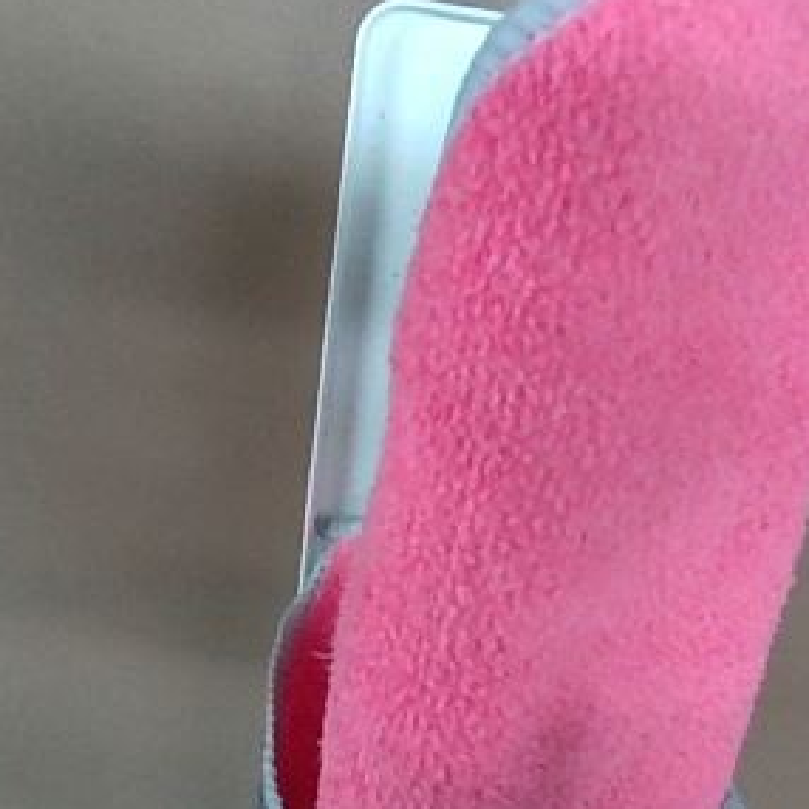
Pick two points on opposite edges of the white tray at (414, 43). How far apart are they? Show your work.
Physical span: about 10.8 cm
Edges: (311, 459), (433, 3)
Apparent span = sqrt((433 - 311)^2 + (459 - 3)^2) = 472 px
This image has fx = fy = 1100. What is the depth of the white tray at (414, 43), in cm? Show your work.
Distance from the camera = focal length * physical span / apparent span = 1100 * 10.8 / 472 = 25.2 cm
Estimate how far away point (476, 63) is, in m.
0.128
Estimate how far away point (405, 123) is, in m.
0.240
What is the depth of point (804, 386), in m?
0.148
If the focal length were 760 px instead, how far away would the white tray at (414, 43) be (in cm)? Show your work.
Distance from the camera = focal length * physical span / apparent span = 760 * 10.8 / 472 = 17.4 cm
